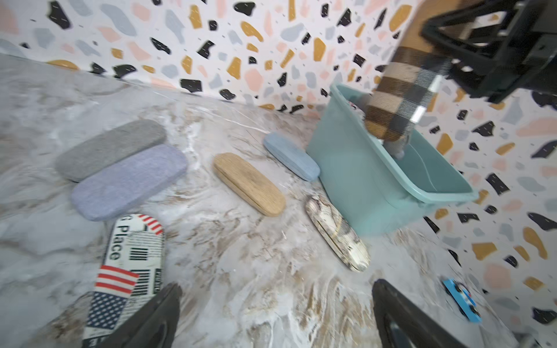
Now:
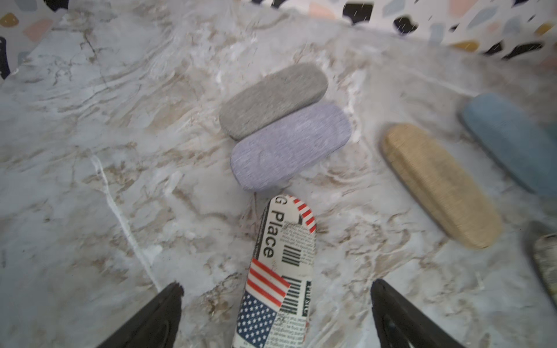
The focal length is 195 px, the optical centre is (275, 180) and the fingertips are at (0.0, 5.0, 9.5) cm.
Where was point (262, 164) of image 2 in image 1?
[105, 195]
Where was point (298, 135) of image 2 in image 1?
[141, 169]
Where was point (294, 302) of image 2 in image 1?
[144, 286]
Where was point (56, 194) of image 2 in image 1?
out of view
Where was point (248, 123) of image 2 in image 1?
[89, 166]
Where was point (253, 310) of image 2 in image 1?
[102, 303]
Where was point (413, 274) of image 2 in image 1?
[244, 243]
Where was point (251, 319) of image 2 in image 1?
[100, 310]
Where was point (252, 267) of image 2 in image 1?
[99, 272]
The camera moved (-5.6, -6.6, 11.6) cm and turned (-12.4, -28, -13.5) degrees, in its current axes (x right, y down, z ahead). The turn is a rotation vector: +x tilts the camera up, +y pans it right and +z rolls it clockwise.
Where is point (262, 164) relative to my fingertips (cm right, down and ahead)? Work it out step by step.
Same point in image 1: (105, 195)
Lens distortion: small, but non-square pixels can throw off triangulation
Estimated depth ≈ 21.1 cm
Right of the camera = (x − centre x) × depth / focal length = (262 − 275) × 21.1 / 195 = -1.4 cm
Down from the camera = (y − centre y) × depth / focal length = (164 − 180) × 21.1 / 195 = -1.7 cm
From the fingertips = (right, down, depth) − fingertips = (-1.4, -1.7, 21.1) − (0.0, 5.0, 9.5) = (-1.4, -6.7, 11.6) cm
Between the fingers? no
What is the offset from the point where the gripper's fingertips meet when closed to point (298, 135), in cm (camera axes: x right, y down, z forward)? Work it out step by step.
Same point in image 1: (141, 169)
Lens distortion: small
With the camera's turn undone = (141, 169) rotated by (12.4, 28, 13.5) degrees = (259, 114)
Parallax in x = 259 − 298 = -39 px
Pixels from centre = 259 − 275 = -16 px
Depth = (focal length × move right − pixels from centre × move ahead) / parallax = (195 × (-5.6) − (-16) × 11.6) / (-39) = (-1092 − (-185.6)) / (-39) = -906.4 / (-39) = 23.2 cm
Right of the camera ≈ 2.8 cm
Down from the camera ≈ -5.0 cm
From the fingertips = (right, down, depth) − fingertips = (2.8, -5.0, 23.2) − (0.0, 5.0, 9.5) = (2.8, -10.0, 13.7) cm
Between the fingers? no
